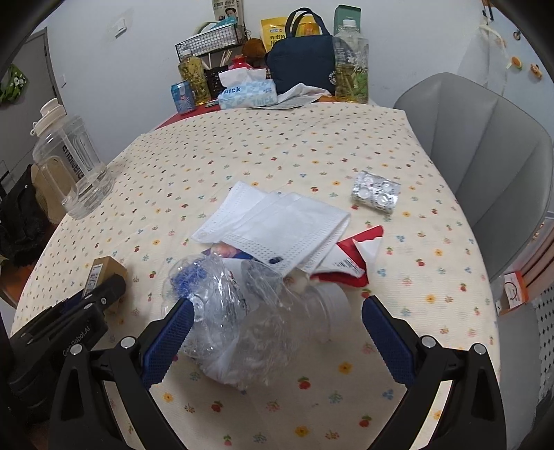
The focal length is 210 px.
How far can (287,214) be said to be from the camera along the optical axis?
164 mm

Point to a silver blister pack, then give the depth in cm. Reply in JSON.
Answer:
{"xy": [375, 193], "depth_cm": 17.1}

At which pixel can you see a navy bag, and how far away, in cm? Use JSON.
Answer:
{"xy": [301, 60], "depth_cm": 41.7}

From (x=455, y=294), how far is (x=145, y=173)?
44.0 cm

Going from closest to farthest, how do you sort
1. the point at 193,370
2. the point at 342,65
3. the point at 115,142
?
1. the point at 193,370
2. the point at 342,65
3. the point at 115,142

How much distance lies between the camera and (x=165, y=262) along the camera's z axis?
0.17m

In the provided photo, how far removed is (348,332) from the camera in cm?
12.2

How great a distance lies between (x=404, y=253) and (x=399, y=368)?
0.375ft

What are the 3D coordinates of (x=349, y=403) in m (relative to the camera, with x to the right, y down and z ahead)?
(0.043, 0.098, 0.092)

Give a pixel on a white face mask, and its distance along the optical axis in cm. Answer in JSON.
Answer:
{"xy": [277, 225], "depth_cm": 15.2}

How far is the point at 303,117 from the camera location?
36.7 centimetres

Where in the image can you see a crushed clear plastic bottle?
(249, 311)

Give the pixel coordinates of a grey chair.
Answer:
[485, 155]

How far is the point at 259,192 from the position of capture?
0.19m

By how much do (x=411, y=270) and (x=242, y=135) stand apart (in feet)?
1.05

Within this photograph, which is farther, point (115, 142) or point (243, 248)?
point (115, 142)

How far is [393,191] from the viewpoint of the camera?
0.17m

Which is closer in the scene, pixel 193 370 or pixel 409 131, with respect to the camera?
pixel 193 370

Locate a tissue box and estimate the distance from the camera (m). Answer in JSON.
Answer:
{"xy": [246, 92], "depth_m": 0.413}

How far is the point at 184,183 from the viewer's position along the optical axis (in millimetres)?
259

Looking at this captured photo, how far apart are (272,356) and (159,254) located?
0.467ft

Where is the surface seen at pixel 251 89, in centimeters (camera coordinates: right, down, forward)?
(-5.9, -34.8, 41.2)

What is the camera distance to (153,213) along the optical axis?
0.742 feet
